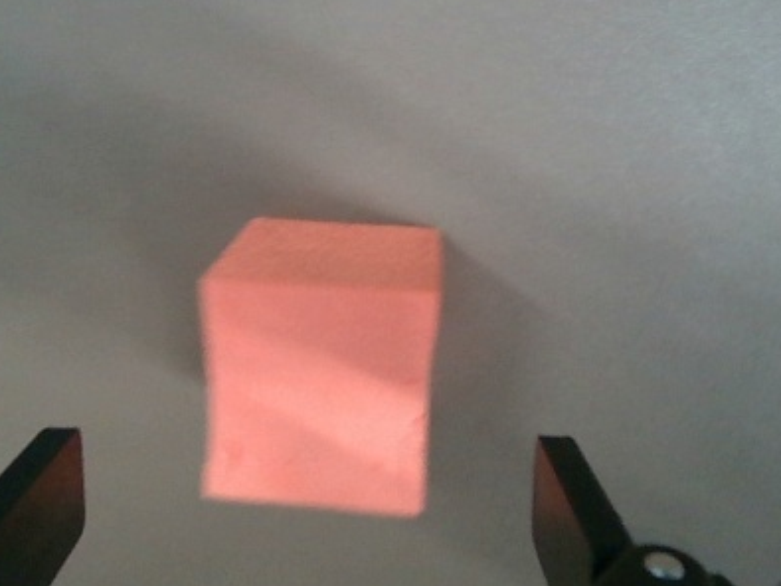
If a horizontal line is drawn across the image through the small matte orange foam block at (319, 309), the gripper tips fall below it.
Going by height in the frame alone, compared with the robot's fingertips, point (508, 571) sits lower.
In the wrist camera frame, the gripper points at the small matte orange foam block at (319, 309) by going up.
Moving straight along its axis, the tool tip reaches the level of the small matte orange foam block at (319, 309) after 1.1 in.
